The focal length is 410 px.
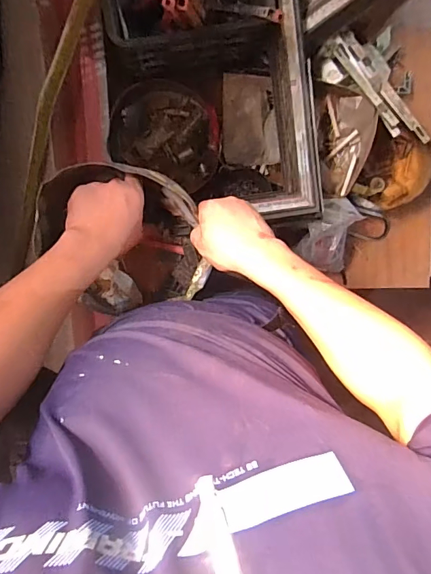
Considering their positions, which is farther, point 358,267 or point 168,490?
point 358,267

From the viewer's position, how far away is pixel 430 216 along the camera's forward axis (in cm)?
104.8

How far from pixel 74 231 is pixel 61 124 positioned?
52.5 centimetres

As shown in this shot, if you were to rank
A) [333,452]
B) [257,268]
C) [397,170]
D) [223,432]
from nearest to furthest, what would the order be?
[333,452] < [223,432] < [257,268] < [397,170]

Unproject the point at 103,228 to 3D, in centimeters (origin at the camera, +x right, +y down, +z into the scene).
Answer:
(-13.8, -7.1, 50.8)

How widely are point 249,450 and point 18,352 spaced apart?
25.2 cm

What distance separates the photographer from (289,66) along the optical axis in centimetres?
80.1

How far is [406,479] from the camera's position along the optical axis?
21.7 cm

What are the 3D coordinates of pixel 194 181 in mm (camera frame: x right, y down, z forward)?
(-52, -254, 1002)

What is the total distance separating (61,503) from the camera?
22.0 centimetres

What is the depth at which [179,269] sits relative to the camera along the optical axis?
61.7cm

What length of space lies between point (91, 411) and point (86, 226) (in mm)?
268

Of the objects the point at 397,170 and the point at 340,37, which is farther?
the point at 397,170

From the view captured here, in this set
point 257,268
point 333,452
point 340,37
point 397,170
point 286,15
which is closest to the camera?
point 333,452

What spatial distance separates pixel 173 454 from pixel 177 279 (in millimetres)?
387

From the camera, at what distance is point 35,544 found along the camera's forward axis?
0.196 meters

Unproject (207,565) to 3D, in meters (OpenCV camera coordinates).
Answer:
(-0.004, 0.134, 0.192)

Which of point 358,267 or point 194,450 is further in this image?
point 358,267

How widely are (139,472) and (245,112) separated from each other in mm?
827

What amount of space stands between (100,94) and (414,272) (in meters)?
0.865

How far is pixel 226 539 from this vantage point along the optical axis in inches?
4.15

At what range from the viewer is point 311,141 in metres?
0.826

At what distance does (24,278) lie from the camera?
16.67 inches
